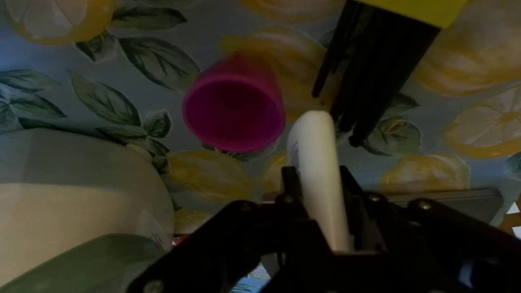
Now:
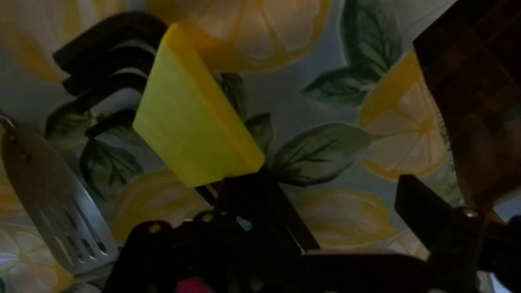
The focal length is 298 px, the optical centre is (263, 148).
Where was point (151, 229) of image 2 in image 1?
on the gripper
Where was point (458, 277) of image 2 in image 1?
on the gripper
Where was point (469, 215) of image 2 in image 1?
on the gripper
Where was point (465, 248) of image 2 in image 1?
on the gripper
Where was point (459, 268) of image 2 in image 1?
on the gripper
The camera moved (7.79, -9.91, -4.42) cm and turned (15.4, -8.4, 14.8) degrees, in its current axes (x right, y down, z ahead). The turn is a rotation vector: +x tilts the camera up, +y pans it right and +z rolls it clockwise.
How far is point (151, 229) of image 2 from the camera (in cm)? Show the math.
Match in image 1: it moves with the camera, so can't triangulate
Depth by eye ≈ 10.5 cm
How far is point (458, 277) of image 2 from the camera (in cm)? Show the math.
Match in image 1: it moves with the camera, so can't triangulate
Depth by eye ≈ 7.6 cm
